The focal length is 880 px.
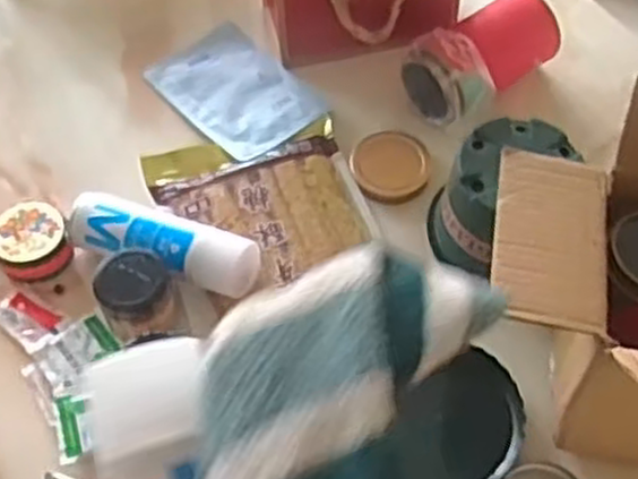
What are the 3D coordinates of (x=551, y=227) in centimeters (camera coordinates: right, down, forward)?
(16.0, -0.9, 59.6)

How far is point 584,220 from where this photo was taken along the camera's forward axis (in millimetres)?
600

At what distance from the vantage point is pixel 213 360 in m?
0.359

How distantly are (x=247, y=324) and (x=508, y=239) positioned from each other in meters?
0.284

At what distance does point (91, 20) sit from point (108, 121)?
0.148 metres

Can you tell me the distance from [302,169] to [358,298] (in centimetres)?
48.0

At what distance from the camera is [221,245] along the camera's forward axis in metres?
0.743

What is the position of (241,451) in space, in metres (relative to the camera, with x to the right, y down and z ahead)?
(-0.028, 0.077, 0.334)

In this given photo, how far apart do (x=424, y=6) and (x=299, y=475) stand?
2.054 ft

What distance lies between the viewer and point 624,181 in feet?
2.044

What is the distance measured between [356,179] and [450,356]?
1.572 ft

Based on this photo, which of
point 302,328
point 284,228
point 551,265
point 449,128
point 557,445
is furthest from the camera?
point 449,128

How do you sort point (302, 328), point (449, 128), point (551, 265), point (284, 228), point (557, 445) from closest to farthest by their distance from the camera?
point (302, 328) → point (551, 265) → point (557, 445) → point (284, 228) → point (449, 128)

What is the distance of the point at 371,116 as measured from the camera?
3.006 ft

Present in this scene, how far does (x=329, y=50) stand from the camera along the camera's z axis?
2.953 feet

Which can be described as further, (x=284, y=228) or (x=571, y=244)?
(x=284, y=228)

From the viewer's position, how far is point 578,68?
911 mm

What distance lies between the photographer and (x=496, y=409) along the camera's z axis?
2.356 ft

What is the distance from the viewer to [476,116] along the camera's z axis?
84.4cm

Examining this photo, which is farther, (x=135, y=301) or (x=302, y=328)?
(x=135, y=301)

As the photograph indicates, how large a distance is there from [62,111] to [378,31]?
32.5cm

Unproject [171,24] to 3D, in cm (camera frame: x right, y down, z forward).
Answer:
(-16.0, -23.5, 96.2)

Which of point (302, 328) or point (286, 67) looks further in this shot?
point (286, 67)
